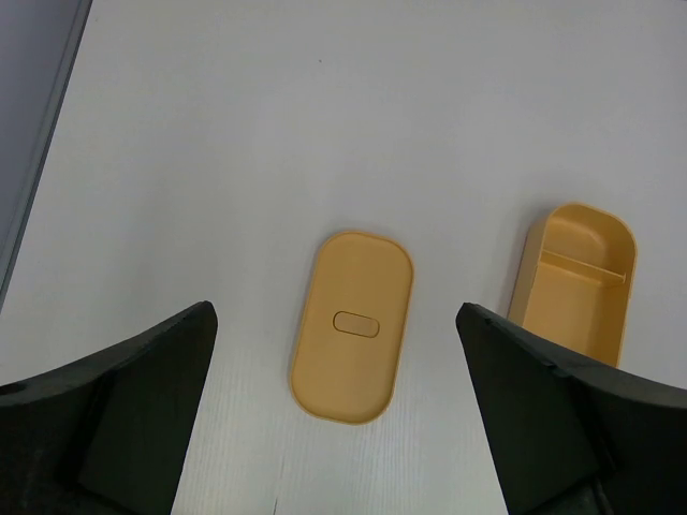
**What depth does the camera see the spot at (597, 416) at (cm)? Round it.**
7

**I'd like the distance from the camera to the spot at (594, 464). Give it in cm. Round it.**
7

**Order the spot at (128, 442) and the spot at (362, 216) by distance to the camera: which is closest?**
spot at (128, 442)

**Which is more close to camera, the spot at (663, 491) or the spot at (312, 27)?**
spot at (663, 491)

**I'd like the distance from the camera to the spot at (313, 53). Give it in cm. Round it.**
49

